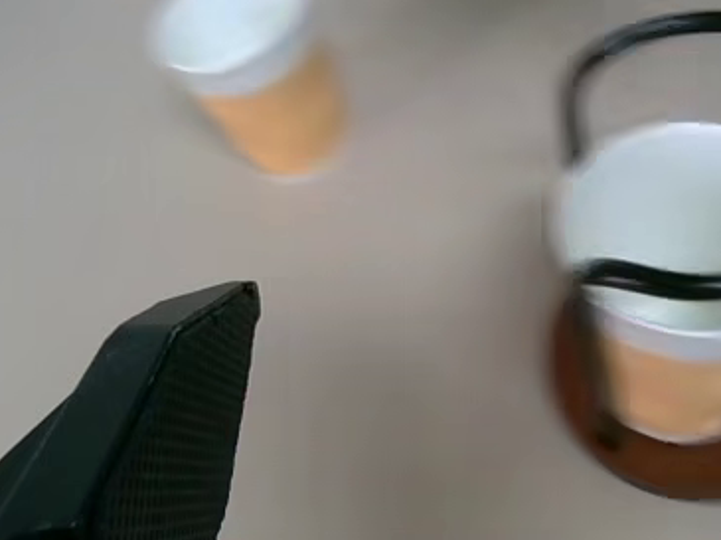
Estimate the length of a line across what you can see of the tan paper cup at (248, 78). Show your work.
Physical size ≈ 6.1 cm
Opposite edges: (210, 113), (311, 22)
Apparent size = √((311 - 210)² + (113 - 22)²) = 136 px
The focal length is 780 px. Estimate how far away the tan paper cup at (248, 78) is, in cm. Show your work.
Depth = focal length × physical size / apparent size = 780 × 6.1 / 136 = 35.0 cm
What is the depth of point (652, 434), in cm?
26.0
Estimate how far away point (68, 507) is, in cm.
5.9
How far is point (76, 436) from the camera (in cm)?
6.5
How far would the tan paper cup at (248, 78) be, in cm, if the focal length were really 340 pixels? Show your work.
Depth = focal length × physical size / apparent size = 340 × 6.1 / 136 = 15.2 cm
